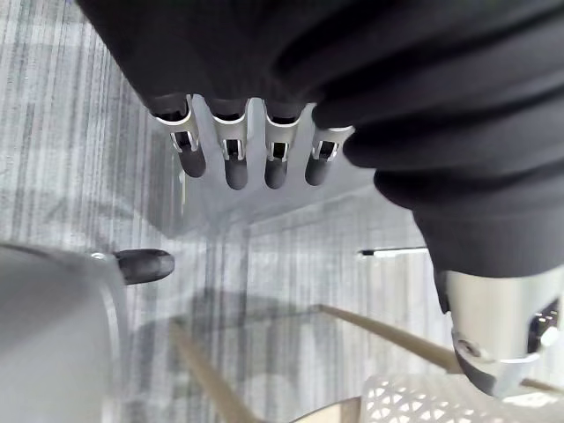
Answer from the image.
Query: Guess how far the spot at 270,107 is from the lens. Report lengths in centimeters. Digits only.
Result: 9.6
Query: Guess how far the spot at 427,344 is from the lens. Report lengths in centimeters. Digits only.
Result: 34.8
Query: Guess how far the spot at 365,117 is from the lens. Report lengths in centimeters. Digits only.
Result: 6.4
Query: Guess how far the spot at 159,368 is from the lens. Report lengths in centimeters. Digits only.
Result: 51.2
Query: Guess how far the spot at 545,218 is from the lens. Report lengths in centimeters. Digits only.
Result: 6.3
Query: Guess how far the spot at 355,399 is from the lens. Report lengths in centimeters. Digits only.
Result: 25.2
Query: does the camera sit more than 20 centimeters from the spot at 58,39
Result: Yes
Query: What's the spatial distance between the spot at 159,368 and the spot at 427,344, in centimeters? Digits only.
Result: 47.4
